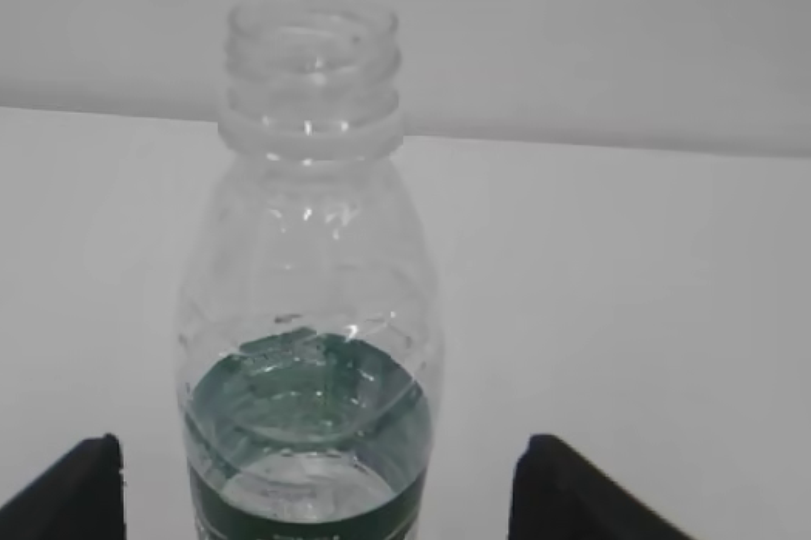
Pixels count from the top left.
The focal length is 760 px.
Seen from the camera, the bottle at (311, 357) lies at a depth of 14.9 cm.
